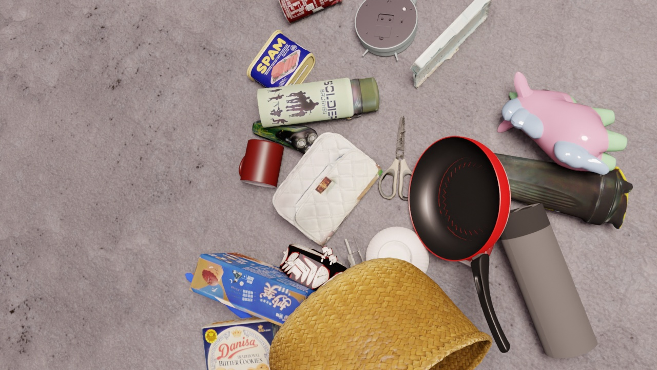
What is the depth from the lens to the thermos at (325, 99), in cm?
91.6
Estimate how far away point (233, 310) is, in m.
0.939
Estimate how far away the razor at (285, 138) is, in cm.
94.3
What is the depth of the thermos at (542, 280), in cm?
77.4
